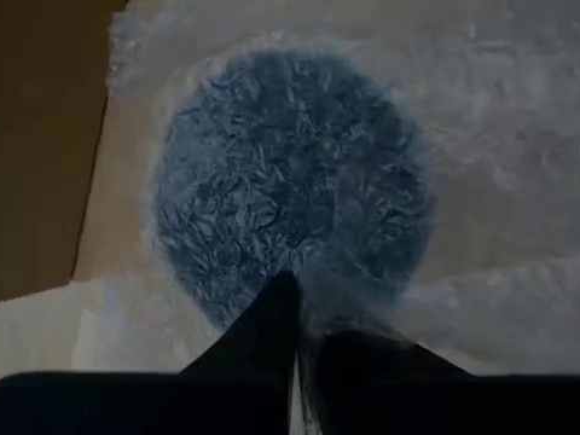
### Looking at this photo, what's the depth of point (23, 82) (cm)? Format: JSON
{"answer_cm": 20.6}

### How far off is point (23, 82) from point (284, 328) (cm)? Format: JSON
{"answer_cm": 22.1}

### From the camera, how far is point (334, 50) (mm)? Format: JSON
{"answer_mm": 202}

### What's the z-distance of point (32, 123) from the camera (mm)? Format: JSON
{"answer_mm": 219}

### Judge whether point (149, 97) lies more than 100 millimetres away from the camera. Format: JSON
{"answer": true}

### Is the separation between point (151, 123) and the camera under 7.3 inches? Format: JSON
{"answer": false}

